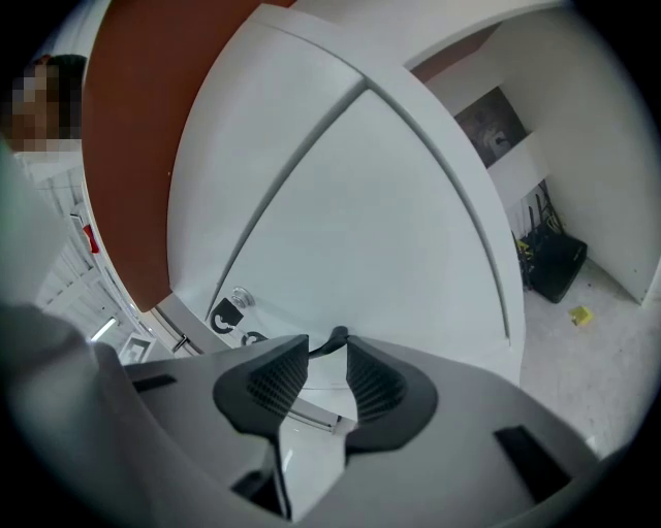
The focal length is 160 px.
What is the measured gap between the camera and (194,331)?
1.172 ft

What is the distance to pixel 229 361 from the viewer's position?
0.194 ft

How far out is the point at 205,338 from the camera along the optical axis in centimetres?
36.9

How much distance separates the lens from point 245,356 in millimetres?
66

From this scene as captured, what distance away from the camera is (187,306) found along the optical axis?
182mm

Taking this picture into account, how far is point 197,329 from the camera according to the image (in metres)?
0.367
